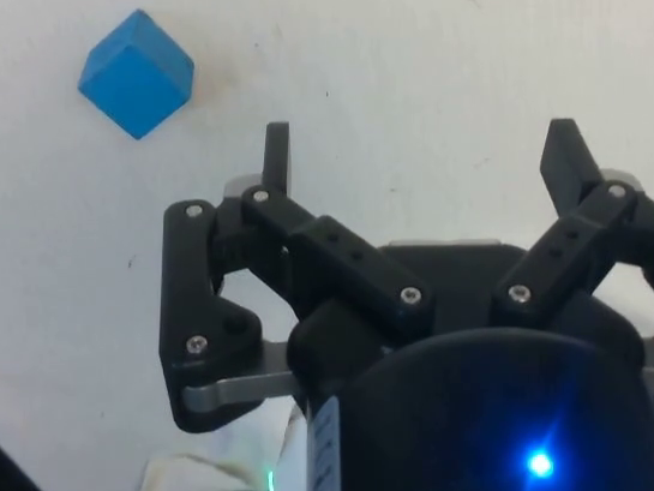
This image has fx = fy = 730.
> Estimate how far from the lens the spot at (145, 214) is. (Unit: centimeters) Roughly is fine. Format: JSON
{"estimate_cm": 58}
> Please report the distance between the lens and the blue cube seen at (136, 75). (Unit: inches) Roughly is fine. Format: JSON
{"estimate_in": 18}
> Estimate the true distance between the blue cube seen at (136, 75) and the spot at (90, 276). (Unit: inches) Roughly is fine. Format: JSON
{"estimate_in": 9}
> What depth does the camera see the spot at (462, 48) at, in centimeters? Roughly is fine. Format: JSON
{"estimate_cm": 51}
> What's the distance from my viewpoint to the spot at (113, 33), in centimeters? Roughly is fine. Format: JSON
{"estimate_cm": 48}
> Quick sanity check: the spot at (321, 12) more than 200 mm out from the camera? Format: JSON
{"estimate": true}
